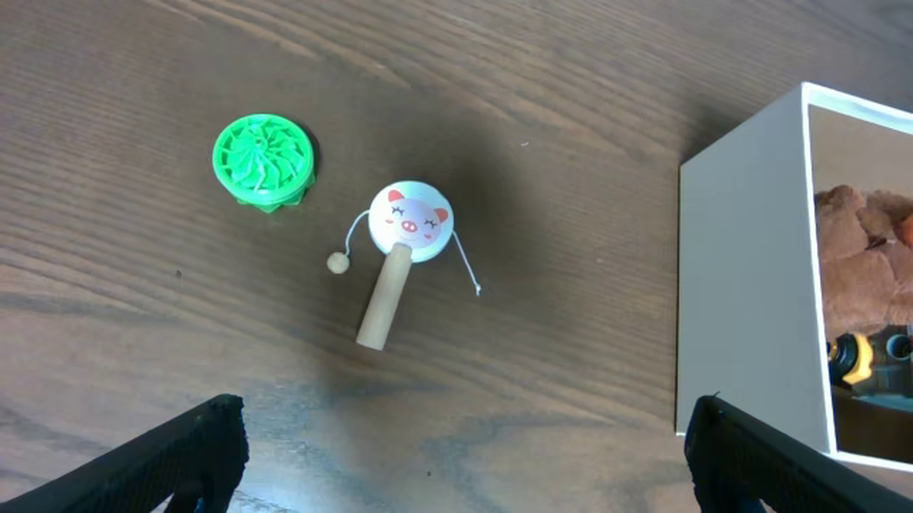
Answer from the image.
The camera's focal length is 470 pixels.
Suppose the green round toy slid a tiny bit right within the picture. Would its on-screen distance from the pig-faced rattle drum grow?
Answer:
no
If you cut out the green round toy and the plush and pasted them in a row reversing their left-to-right order, which would be leftmost, the plush or the green round toy?
Answer:
the plush
